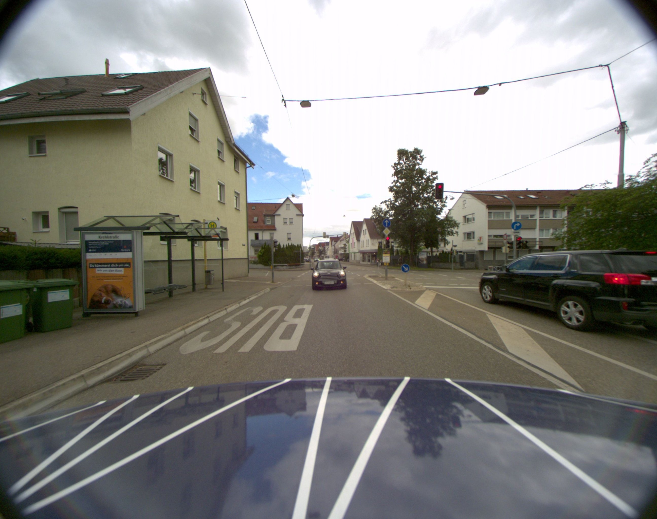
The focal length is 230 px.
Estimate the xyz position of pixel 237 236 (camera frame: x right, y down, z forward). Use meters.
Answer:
(-7.13, -2.00, 17.91)

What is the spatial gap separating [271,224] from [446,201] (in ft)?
95.8

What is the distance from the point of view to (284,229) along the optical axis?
4281 centimetres

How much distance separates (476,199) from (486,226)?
500 centimetres

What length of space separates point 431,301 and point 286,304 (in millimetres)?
5590

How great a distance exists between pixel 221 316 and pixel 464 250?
4329cm

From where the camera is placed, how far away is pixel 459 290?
41.3ft

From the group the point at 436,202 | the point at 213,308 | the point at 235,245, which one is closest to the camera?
the point at 213,308

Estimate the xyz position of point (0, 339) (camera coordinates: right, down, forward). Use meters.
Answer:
(-5.76, 1.34, 4.03)

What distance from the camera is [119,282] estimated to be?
224 inches

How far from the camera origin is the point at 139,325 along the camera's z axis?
5.64 m

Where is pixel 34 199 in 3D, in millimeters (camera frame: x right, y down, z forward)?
(-11987, -2548, 9348)

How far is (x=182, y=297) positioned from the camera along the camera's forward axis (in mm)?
9774

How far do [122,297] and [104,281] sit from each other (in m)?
0.59

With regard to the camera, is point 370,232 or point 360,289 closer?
point 360,289

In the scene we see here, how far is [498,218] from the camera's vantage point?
35.4 meters

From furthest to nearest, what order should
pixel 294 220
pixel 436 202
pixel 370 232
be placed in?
pixel 370 232 > pixel 294 220 > pixel 436 202

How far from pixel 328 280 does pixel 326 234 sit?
28499mm

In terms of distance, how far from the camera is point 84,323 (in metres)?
5.76

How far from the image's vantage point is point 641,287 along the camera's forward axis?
13.1 ft

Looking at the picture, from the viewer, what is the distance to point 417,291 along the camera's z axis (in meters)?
10.6

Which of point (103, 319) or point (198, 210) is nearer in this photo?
point (103, 319)

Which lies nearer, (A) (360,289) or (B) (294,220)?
(A) (360,289)
